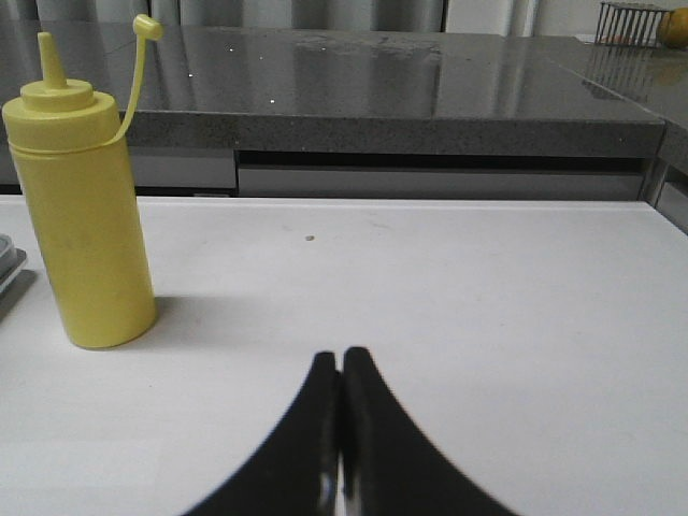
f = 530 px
the yellow bottle left-right offset from the gripper axis - Left 15.5 cm.
forward distance from the jaw tips along the tool axis to the yellow bottle - 19.7 cm.
Own-frame vertical end effector shift toward the yellow bottle - Up.
